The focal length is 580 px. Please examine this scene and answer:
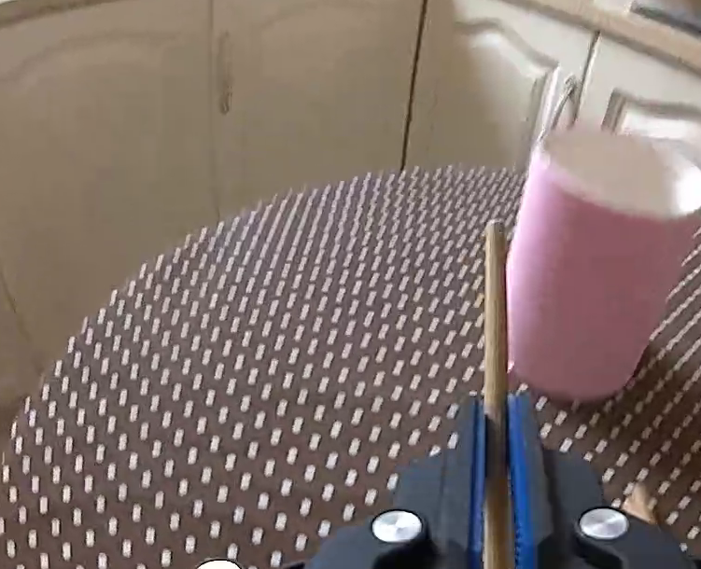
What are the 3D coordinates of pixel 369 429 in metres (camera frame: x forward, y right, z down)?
(0.254, 0.007, 0.065)

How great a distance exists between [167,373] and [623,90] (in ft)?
2.449

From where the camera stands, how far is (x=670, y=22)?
69.1 cm

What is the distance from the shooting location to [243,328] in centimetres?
30.2

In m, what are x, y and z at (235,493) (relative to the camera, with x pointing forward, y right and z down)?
(0.227, -0.051, 0.086)

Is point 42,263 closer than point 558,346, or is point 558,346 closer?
point 558,346

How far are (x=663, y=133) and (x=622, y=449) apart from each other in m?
0.634

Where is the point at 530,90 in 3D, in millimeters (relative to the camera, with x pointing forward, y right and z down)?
(895, 294, -330)

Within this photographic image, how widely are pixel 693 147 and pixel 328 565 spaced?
79.4 centimetres

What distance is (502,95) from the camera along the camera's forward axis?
95.5 centimetres

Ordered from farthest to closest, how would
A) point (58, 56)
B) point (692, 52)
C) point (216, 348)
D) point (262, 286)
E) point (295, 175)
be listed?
point (295, 175), point (58, 56), point (692, 52), point (262, 286), point (216, 348)

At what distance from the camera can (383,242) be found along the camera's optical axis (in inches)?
14.49

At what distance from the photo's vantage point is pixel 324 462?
0.788ft

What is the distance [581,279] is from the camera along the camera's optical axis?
0.747ft

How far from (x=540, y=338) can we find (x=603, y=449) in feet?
0.202

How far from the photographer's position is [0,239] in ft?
2.764

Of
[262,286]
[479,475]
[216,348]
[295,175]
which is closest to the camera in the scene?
[479,475]

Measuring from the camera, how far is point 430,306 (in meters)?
0.320

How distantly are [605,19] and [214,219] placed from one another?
2.518ft

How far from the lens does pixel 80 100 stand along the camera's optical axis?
801 millimetres

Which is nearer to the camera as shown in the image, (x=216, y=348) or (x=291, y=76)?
(x=216, y=348)

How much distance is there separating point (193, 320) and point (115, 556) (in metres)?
0.138

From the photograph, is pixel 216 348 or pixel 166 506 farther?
pixel 216 348
